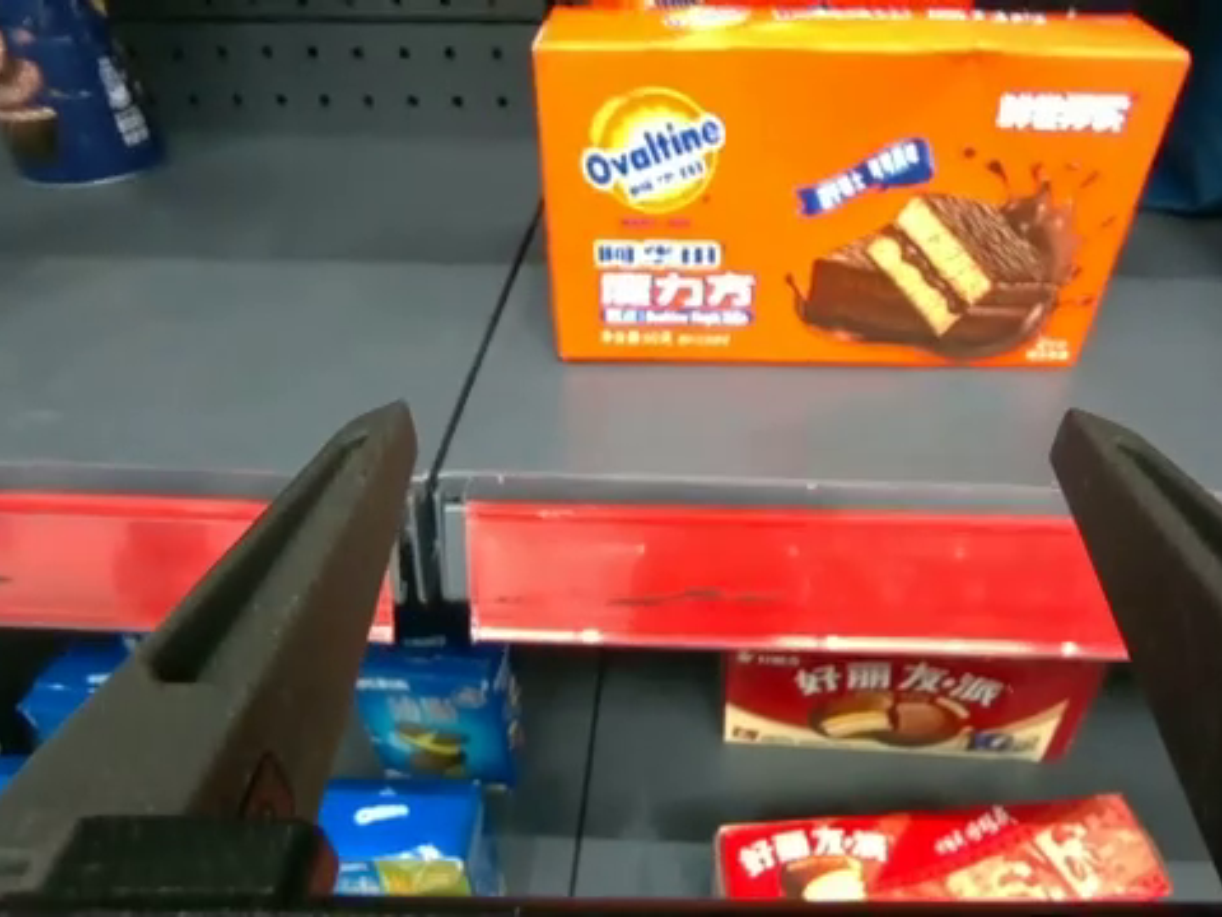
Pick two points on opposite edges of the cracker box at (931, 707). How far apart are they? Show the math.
Physical span: about 25.6 cm
Opposite edges: (727, 702), (1083, 711)
Apparent span = sqrt((1083 - 727)^2 + (711 - 702)^2) = 356 px
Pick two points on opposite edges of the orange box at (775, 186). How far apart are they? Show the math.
Physical span: about 18.2 cm
Opposite edges: (547, 184), (1140, 190)
Apparent span = sqrt((1140 - 547)^2 + (190 - 184)^2) = 593 px
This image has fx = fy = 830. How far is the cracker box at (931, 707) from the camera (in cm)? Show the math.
Depth = focal length * physical span / apparent span = 830 * 25.6 / 356 = 59.7 cm
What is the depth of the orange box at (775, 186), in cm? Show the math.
Depth = focal length * physical span / apparent span = 830 * 18.2 / 593 = 25.5 cm
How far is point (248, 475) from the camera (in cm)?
24.6
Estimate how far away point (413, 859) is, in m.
0.45
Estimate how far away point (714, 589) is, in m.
0.25
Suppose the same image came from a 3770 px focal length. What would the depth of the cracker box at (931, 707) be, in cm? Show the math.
Depth = focal length * physical span / apparent span = 3770 * 25.6 / 356 = 271.1 cm
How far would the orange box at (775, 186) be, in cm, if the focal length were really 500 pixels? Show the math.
Depth = focal length * physical span / apparent span = 500 * 18.2 / 593 = 15.3 cm
